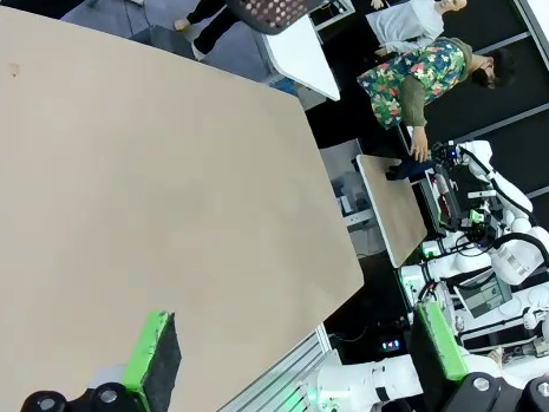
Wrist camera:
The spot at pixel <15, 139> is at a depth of 42.6 cm.
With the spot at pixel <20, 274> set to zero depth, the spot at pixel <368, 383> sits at 61.0 cm.
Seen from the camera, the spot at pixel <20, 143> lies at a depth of 43.1 cm.
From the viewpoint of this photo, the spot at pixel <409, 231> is 249.3 cm away.
